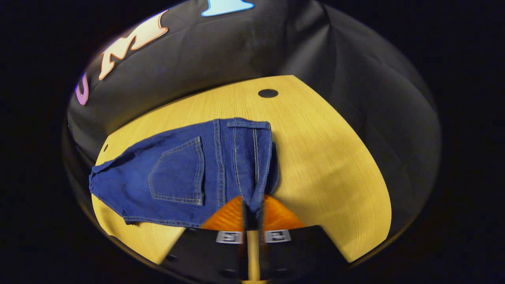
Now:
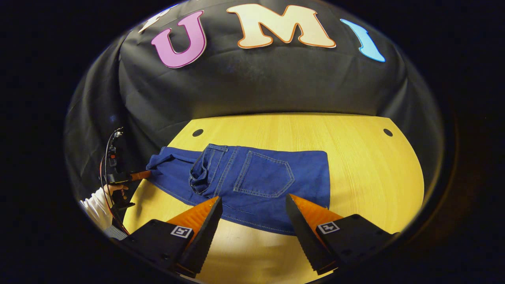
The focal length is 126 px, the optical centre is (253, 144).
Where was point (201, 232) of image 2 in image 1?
on the gripper
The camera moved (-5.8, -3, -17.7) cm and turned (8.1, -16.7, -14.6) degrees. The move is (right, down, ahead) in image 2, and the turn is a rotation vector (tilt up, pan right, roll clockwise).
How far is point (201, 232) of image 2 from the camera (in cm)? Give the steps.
In image 1: it moves with the camera, so can't triangulate
Depth ~ 7.0 cm
